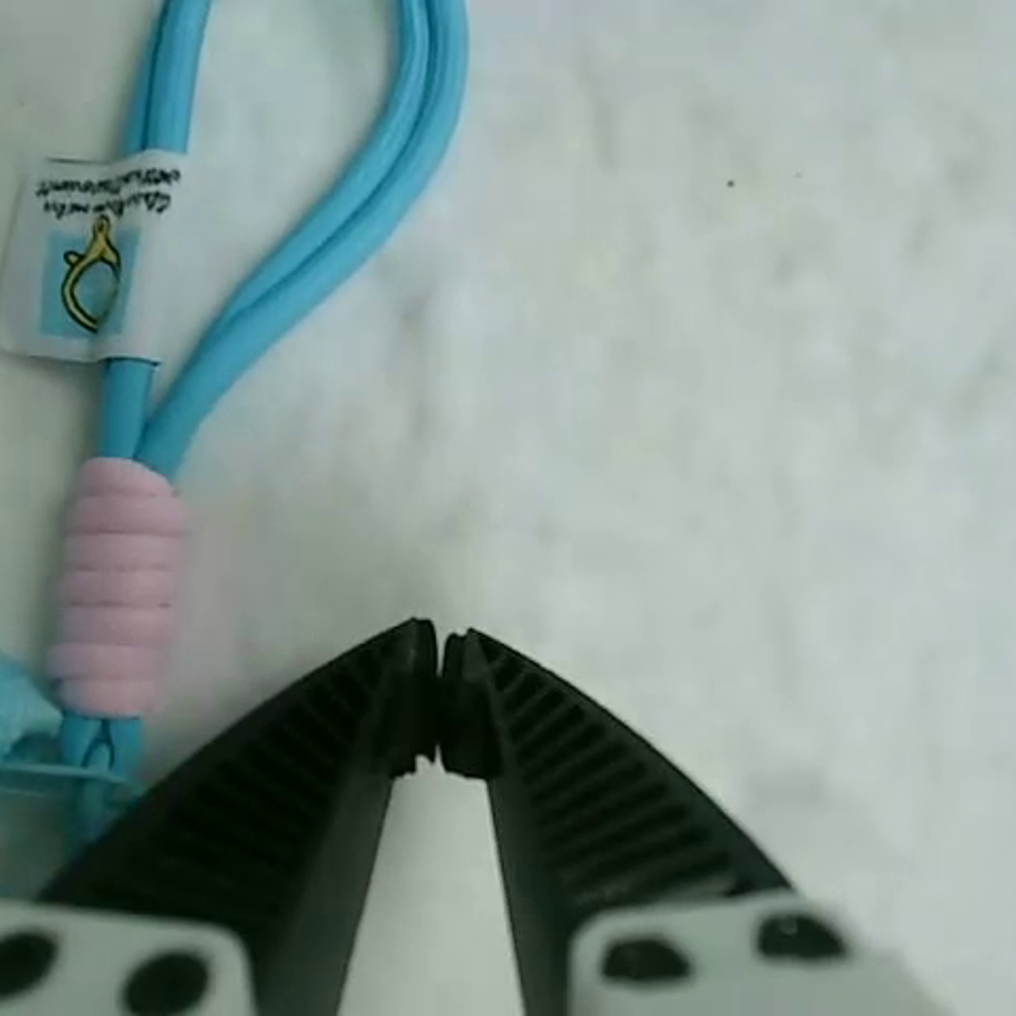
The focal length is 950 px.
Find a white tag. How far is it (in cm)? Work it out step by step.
Pixel: (85, 284)
Edges: (80, 361), (96, 163)
Span in the image = sqrt((96 - 80)^2 + (361 - 163)^2) = 199 px
Real span: about 3.5 cm
Depth = focal length * real span / span in the image = 950 * 3.5 / 199 = 16.7 cm
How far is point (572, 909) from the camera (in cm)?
8.3
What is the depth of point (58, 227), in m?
0.163
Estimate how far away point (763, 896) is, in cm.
8.3
